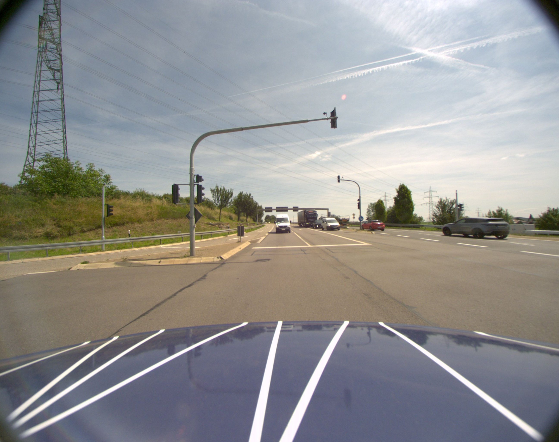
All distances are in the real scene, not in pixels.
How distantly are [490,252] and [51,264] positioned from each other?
2174 cm

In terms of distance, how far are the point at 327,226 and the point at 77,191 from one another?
27.5 metres

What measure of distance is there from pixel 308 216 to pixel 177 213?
88.5ft

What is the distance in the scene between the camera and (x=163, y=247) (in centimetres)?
1576

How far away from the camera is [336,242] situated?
1436cm

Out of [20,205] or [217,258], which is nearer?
[217,258]

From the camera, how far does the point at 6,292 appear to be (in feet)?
17.4

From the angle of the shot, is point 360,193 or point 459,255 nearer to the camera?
point 459,255

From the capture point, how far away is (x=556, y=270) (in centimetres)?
587

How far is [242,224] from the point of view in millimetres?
41952

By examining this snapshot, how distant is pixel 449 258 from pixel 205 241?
18.6 metres

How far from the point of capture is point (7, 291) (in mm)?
5418

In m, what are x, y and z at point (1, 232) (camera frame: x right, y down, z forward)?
(-18.78, 0.61, 13.21)

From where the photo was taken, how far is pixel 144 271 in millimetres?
7244

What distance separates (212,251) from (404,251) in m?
9.63

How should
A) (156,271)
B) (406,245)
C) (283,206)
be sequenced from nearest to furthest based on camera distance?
(156,271)
(406,245)
(283,206)

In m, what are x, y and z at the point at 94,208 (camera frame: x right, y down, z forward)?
(-17.54, -1.41, 18.48)

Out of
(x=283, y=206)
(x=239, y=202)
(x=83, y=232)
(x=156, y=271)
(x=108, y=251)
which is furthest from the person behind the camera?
(x=283, y=206)

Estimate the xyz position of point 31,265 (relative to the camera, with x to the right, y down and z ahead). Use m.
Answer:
(-12.87, 2.18, 10.16)

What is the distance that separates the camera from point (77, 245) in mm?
12142

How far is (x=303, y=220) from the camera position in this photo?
155 ft

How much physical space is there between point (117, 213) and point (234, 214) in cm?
2945

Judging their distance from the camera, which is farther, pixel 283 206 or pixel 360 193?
pixel 283 206
